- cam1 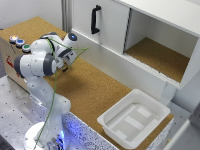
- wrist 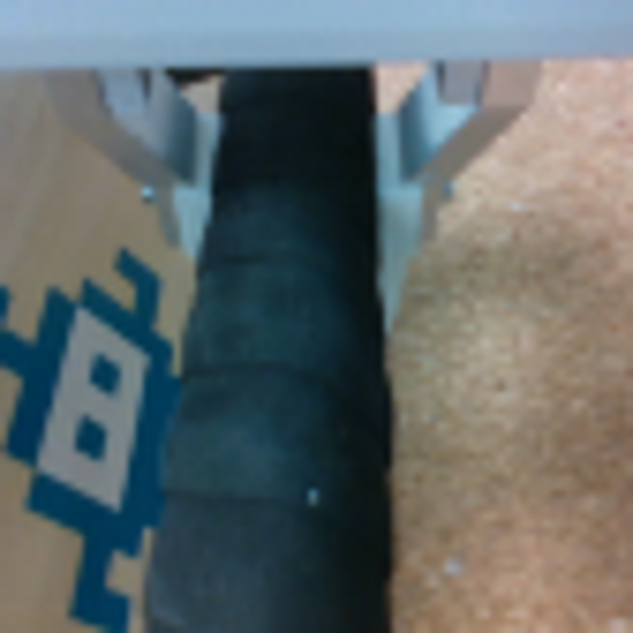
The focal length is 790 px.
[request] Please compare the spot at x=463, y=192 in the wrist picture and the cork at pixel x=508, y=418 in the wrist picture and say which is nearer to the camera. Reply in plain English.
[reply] Looks like the cork at pixel x=508, y=418 in the wrist picture.
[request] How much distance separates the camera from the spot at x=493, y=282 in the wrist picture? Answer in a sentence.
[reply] It's roughly 11.0 inches from the lens.
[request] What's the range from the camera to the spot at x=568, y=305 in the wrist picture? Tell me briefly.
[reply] 10.4 inches from the camera.
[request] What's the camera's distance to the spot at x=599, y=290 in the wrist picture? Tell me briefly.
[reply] 10.4 inches from the camera.
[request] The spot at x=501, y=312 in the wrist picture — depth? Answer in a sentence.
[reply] I'd say 10.7 inches.
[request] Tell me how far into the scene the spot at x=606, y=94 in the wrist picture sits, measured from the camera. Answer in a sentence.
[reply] The camera is 11.9 inches from the spot at x=606, y=94 in the wrist picture.
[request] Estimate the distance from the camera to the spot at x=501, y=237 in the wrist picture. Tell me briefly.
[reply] Roughly 11.3 inches from the viewpoint.
